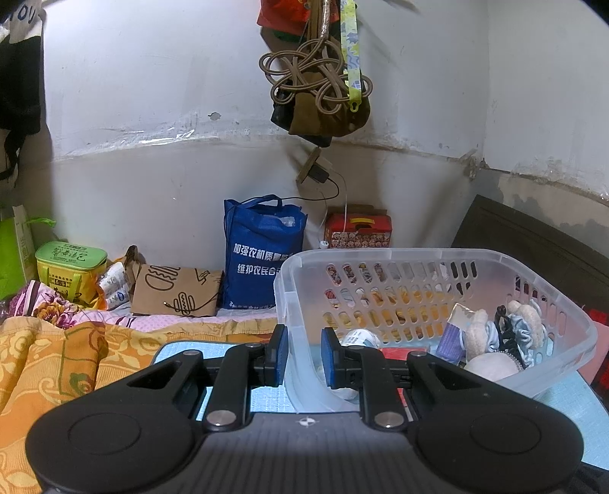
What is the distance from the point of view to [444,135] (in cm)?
97.2

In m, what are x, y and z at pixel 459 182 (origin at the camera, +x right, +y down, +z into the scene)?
(0.693, -0.390, 1.087)

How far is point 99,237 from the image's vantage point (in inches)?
30.84

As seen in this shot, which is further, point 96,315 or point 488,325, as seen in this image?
point 96,315

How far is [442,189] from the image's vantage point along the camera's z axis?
108.2 centimetres

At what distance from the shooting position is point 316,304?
270 millimetres

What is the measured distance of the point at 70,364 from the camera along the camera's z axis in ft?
1.436

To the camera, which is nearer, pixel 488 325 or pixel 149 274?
pixel 488 325

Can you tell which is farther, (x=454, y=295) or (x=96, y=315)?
(x=96, y=315)

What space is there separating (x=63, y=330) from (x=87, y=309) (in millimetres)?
139

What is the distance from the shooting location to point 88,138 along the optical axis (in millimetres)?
636

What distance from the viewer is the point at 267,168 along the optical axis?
0.867 meters

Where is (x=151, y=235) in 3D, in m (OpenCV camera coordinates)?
(-0.510, -0.115, 0.844)

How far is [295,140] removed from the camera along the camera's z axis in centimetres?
84.9

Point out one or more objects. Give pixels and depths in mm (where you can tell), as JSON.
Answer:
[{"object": "blue bag", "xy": [259, 255], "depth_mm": 830}, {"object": "orange blanket", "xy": [57, 361]}, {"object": "clear plastic basket", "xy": [438, 258]}]

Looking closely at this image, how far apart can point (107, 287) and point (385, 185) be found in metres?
1.039

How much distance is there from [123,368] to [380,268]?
1.996ft

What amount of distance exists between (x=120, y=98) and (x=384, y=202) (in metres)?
1.010
